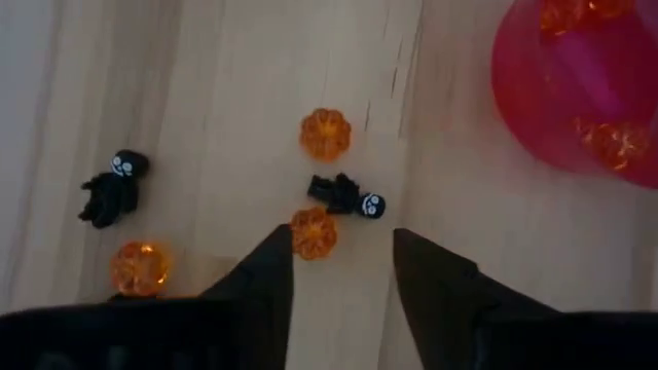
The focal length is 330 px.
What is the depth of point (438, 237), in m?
0.162
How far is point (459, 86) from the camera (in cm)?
16.4
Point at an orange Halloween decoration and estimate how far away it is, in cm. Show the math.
Location: (325, 135)
Opposite edges: (310, 115), (341, 154)
Size in the image = sqrt((341 - 310)^2 + (154 - 115)^2) = 50 px
Physical size: about 2.3 cm
Depth = focal length * physical size / size in the image = 330 * 2.3 / 50 = 15.2 cm
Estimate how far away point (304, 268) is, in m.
0.156
